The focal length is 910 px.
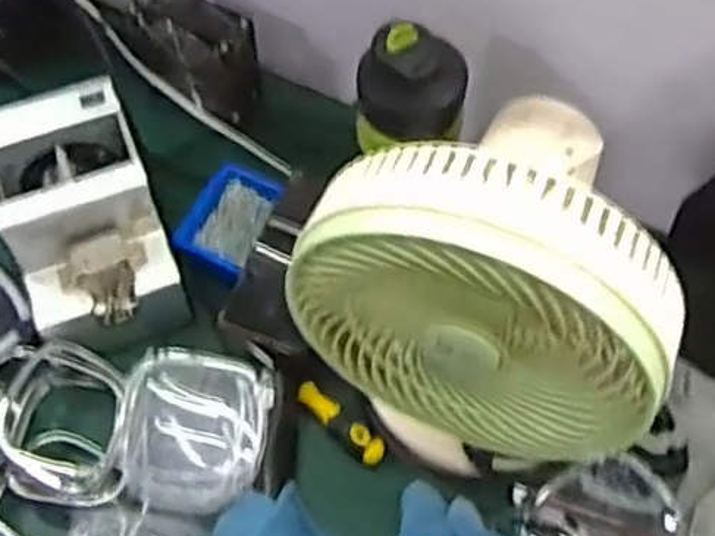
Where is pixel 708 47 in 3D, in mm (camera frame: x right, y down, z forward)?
(330, -209, 866)

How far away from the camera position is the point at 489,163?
479mm

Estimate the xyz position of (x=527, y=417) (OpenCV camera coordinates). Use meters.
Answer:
(0.105, 0.092, 0.574)

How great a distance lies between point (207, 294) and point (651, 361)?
0.444 meters

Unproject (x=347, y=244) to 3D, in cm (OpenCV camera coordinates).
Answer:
(-0.6, -1.4, 50.4)

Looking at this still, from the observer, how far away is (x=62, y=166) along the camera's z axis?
74.9 centimetres

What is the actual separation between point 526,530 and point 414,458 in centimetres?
9.9

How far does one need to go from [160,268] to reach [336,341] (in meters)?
0.225

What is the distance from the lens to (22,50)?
973mm

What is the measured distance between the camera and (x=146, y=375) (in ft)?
2.365

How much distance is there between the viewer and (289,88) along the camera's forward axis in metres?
0.946

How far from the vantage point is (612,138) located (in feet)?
2.993

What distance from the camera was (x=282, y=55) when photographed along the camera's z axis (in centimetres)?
88.8

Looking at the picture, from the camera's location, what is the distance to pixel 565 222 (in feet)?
1.528

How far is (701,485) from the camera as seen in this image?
0.711m
